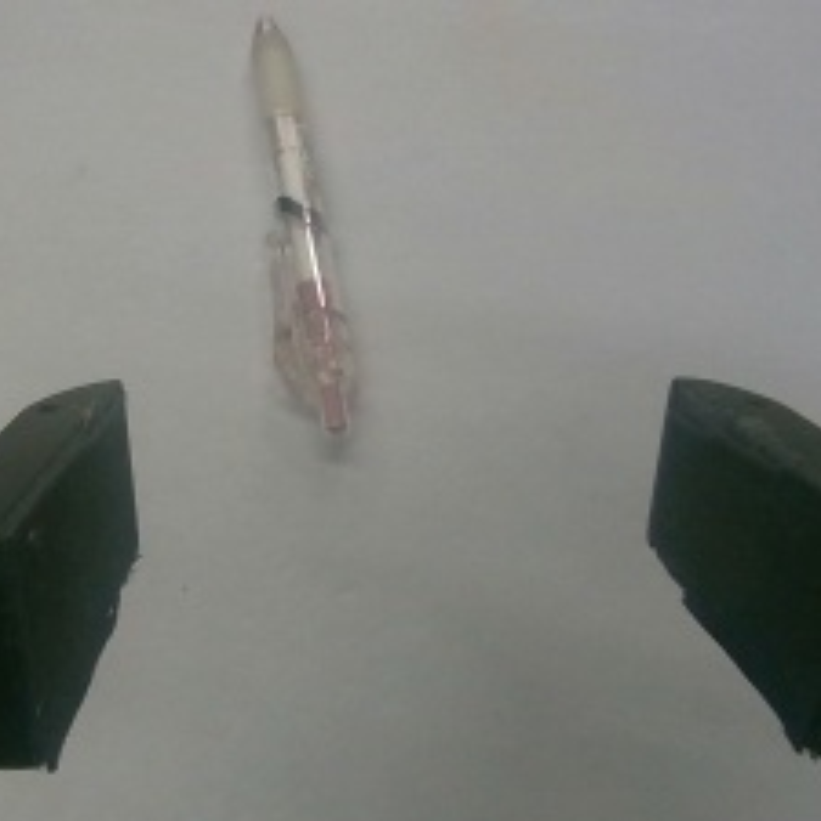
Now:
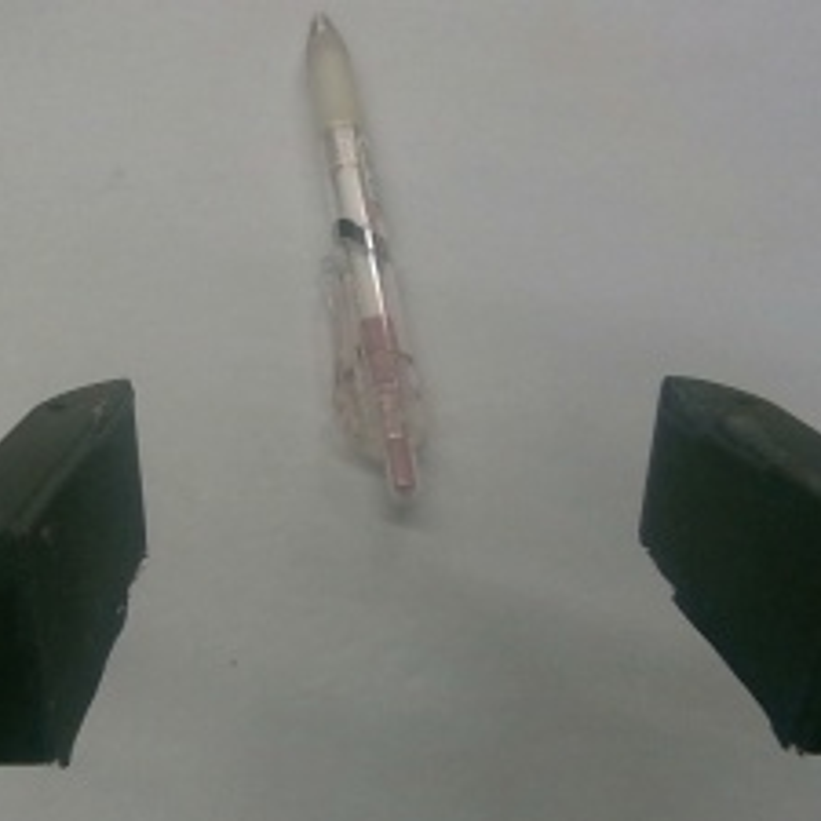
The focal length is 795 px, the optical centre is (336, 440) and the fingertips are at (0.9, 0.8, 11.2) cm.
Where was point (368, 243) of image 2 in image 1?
[306, 217]
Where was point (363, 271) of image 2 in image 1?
[300, 241]
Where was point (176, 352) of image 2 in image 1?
[135, 327]
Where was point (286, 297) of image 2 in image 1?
[233, 270]
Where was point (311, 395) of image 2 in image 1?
[256, 360]
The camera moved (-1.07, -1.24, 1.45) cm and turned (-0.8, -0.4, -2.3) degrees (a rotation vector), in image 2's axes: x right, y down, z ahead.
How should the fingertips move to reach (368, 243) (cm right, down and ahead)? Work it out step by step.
Same point in image 1: (306, 217)
Lens distortion: small
Corrected for the turn = (306, 217) rotated by (0.8, 0.4, 2.3) degrees = (321, 204)
Parallax in x = 321 - 368 = -47 px
Pixels from centre = 321 - 336 = -15 px
Depth = (focal length * move right - pixels from centre * move ahead) / parallax = (795 * (-1.07) - (-15) * 1.45) / (-47) = (-850.65 - (-21.75)) / (-47) = -828.9 / (-47) = 17.6 cm
Right of the camera = (x - centre x) * depth / focal length = (368 - 336) * 17.6 / 795 = 0.7 cm
Down from the camera = (y - centre y) * depth / focal length = (243 - 440) * 17.6 / 795 = -4.4 cm
Offset = (right, down, depth) - fingertips = (0.7, -4.4, 17.6) - (0.9, 0.8, 11.2) = (-0.2, -5.2, 6.4) cm
Between the fingers? no
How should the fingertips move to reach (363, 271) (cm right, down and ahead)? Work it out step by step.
Same point in image 1: (300, 241)
Lens distortion: small
Corrected for the turn = (300, 241) rotated by (0.8, 0.4, 2.3) degrees = (314, 228)
Parallax in x = 314 - 363 = -49 px
Pixels from centre = 314 - 336 = -22 px
Depth = (focal length * move right - pixels from centre * move ahead) / parallax = (795 * (-1.07) - (-22) * 1.45) / (-49) = (-850.65 - (-31.9)) / (-49) = -818.75 / (-49) = 16.7 cm
Right of the camera = (x - centre x) * depth / focal length = (363 - 336) * 16.7 / 795 = 0.6 cm
Down from the camera = (y - centre y) * depth / focal length = (271 - 440) * 16.7 / 795 = -3.6 cm
Offset = (right, down, depth) - fingertips = (0.6, -3.6, 16.7) - (0.9, 0.8, 11.2) = (-0.3, -4.4, 5.5) cm
Between the fingers? no
